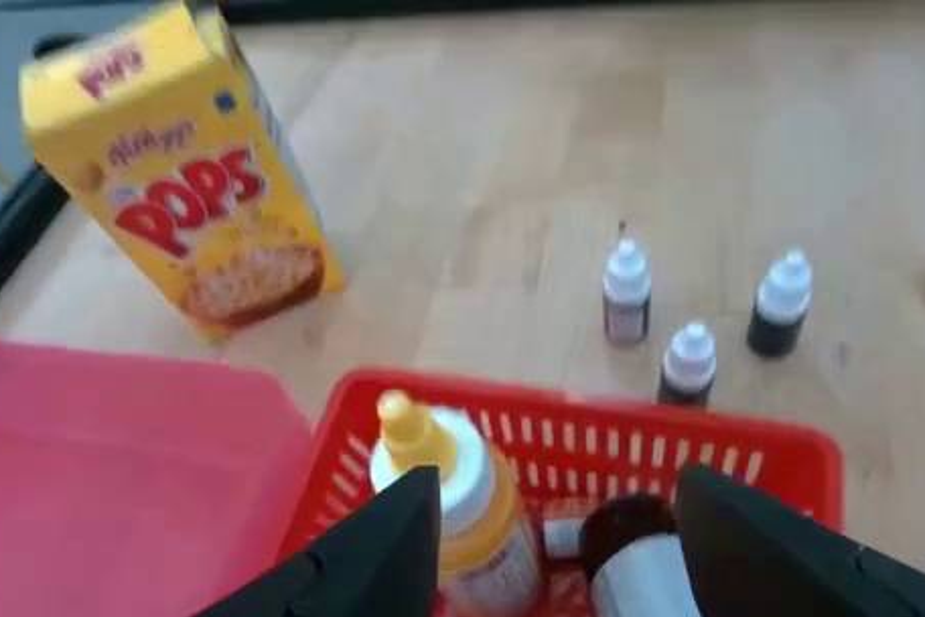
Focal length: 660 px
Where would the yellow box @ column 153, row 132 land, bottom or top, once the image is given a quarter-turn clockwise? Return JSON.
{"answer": "top"}
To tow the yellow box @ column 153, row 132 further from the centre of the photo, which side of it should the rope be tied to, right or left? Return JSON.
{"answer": "left"}
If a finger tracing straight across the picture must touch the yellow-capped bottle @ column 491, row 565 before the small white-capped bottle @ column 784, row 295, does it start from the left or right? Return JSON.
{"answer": "left"}
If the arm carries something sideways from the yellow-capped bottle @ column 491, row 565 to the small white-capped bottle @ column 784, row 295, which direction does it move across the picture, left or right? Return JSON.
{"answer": "right"}
